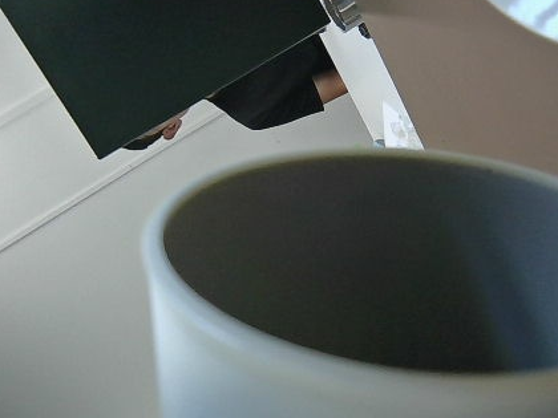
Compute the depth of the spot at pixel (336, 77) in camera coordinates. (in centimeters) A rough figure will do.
around 163 centimeters

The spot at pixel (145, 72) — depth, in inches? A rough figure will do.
around 28 inches

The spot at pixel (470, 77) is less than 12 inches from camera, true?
no

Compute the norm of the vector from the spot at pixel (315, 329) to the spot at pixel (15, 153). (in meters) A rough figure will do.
around 2.60 meters

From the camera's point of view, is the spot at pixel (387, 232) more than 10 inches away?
no

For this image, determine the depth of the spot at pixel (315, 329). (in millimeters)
around 126 millimeters

